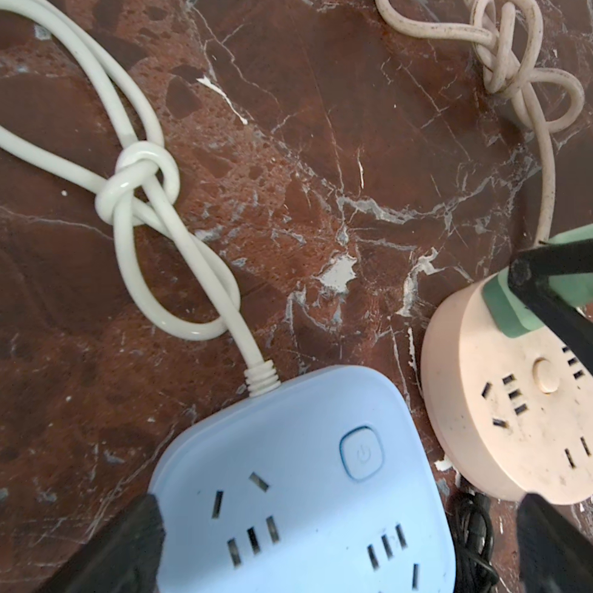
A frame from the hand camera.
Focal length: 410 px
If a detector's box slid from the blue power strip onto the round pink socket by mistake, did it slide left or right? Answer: Right.
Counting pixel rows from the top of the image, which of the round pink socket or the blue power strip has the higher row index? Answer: The blue power strip.
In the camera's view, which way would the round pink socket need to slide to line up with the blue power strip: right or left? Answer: Left.
